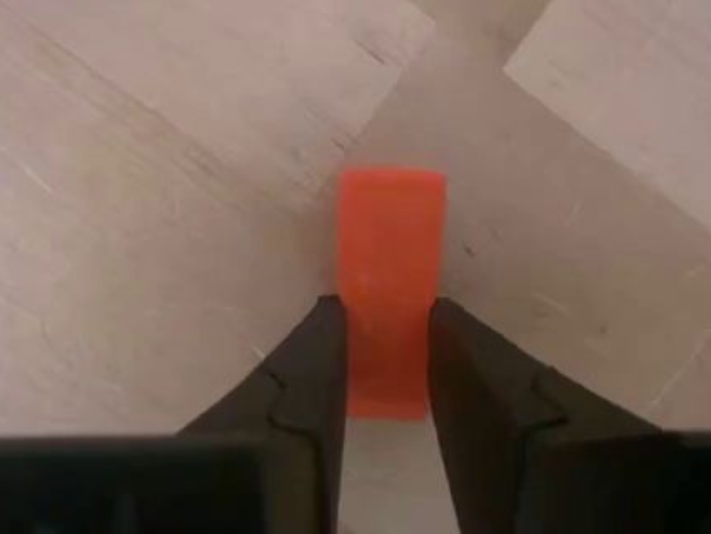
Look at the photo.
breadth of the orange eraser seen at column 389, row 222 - 1.7 centimetres
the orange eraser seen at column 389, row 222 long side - 4.4 centimetres
